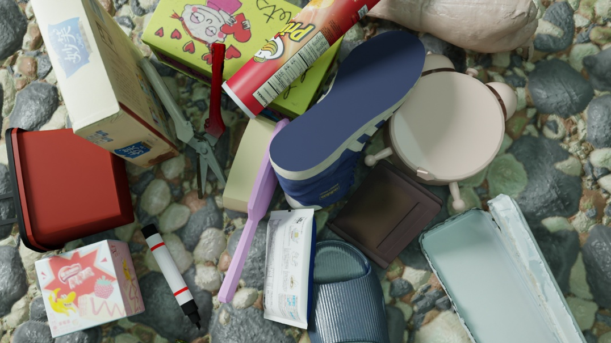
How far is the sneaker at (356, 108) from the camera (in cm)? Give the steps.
Edge pixels: (421, 41), (284, 193)
Physical span parallel to the image plane ≈ 24.1 cm
Apparent span = sqrt((421 - 284)^2 + (193 - 41)^2) = 205 px
Focal length ≈ 520 px
Depth = focal length * physical span / apparent span = 520 * 24.1 / 205 = 61.1 cm
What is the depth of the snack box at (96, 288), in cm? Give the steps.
Edge pixels: (42, 297), (135, 271)
Physical span parallel to the image plane ≈ 11.8 cm
Apparent span = sqrt((135 - 42)^2 + (297 - 271)^2) = 97 px
Depth = focal length * physical span / apparent span = 520 * 11.8 / 97 = 63.3 cm
